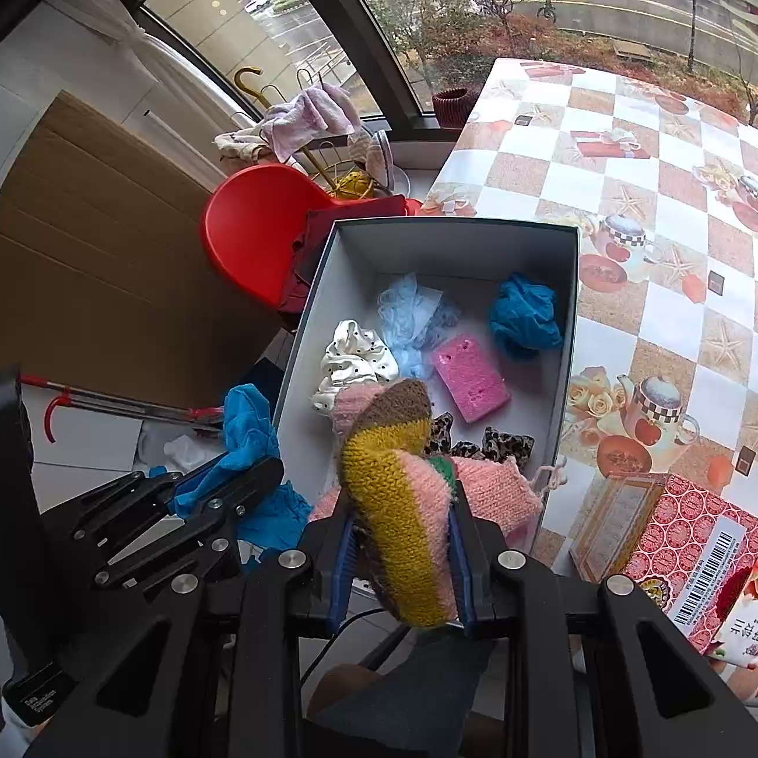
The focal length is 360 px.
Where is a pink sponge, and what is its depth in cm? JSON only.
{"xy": [478, 390], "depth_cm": 29.5}
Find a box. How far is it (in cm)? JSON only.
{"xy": [465, 259], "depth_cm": 30.1}
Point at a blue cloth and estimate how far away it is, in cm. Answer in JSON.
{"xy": [523, 327], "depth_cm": 25.0}
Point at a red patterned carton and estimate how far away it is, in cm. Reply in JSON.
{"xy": [659, 530], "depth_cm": 12.6}
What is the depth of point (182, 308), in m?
0.762
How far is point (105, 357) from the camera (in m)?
0.614
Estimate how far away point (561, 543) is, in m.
0.269
